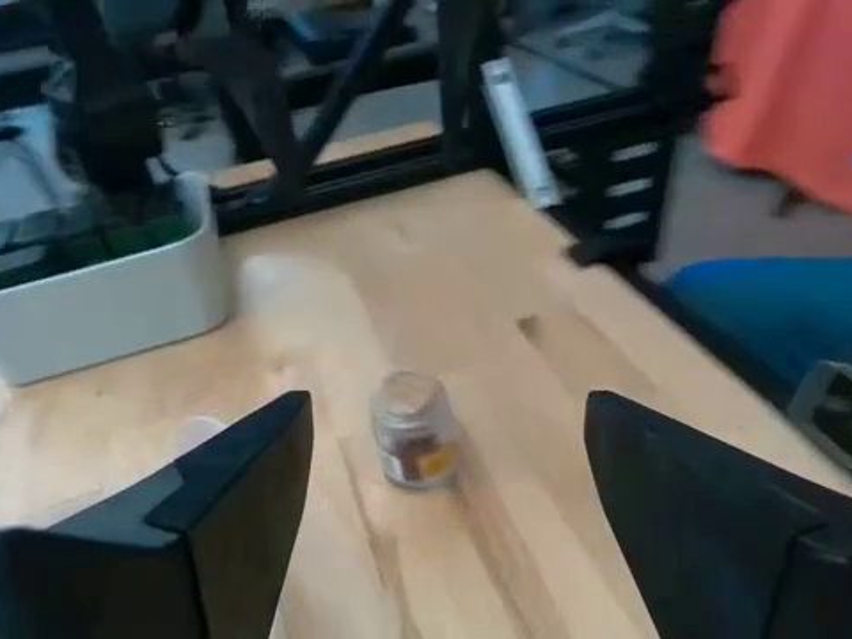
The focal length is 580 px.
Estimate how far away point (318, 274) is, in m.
0.496
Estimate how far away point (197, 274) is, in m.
0.416
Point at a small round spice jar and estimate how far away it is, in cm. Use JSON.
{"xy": [414, 419], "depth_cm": 28.0}
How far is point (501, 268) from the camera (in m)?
0.464
